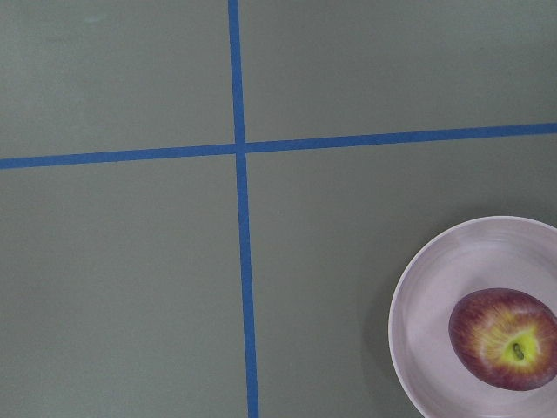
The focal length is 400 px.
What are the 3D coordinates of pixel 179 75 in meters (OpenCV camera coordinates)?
(-0.098, -0.135, 0.402)

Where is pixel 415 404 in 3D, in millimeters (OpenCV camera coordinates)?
(116, 164, 342)

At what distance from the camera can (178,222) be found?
15.47 inches

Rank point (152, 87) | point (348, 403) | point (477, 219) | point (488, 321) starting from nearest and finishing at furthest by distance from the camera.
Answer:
1. point (488, 321)
2. point (477, 219)
3. point (348, 403)
4. point (152, 87)

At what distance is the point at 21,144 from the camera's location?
0.406 m

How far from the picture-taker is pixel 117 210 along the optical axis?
1.302ft

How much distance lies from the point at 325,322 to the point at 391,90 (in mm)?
231

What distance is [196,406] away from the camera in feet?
1.252

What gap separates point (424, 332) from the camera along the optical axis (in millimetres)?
370

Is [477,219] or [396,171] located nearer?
[477,219]

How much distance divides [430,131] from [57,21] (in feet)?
1.283

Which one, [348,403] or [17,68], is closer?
[348,403]

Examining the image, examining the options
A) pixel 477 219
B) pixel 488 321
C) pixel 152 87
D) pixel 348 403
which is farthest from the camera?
pixel 152 87

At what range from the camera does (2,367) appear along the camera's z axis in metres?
0.394

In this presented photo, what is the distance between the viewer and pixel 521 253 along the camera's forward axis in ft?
1.203

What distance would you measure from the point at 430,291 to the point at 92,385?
13.08 inches

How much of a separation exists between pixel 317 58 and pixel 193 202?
0.609ft

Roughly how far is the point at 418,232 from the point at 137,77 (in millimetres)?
314

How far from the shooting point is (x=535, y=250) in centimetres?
36.2

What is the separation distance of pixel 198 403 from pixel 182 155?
238 mm

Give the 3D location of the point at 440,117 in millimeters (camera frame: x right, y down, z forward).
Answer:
(155, -89, 386)

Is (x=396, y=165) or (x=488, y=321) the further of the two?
(x=396, y=165)

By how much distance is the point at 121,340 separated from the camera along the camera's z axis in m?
0.389
